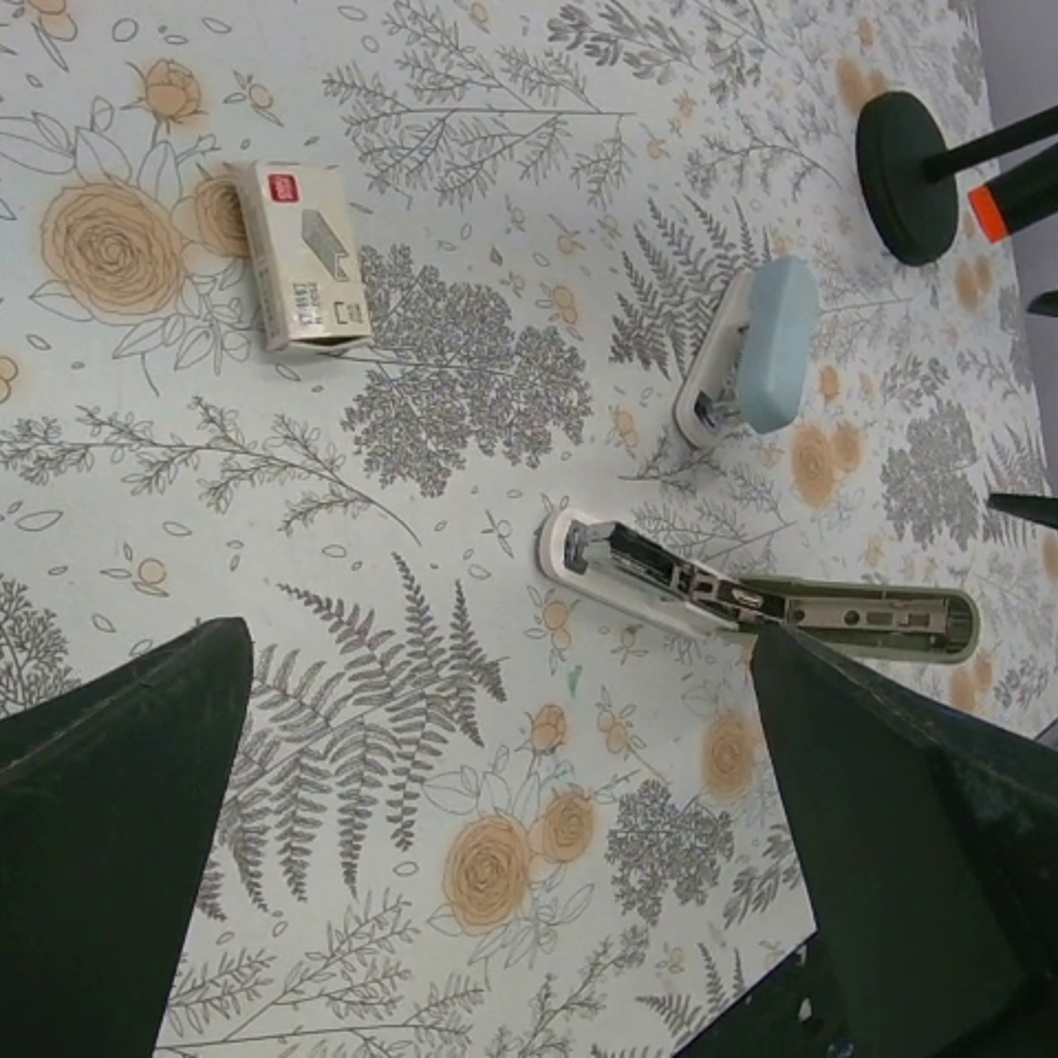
Need the small beige staple box's length. Report lengths in inches. Round it. 2
Could you tell me whether the small beige staple box would fit into a gap 0.86 in wide? Reply YES or NO. NO
Which is the more faraway one, the small beige staple box or the stapler located at x=605, y=560? stapler
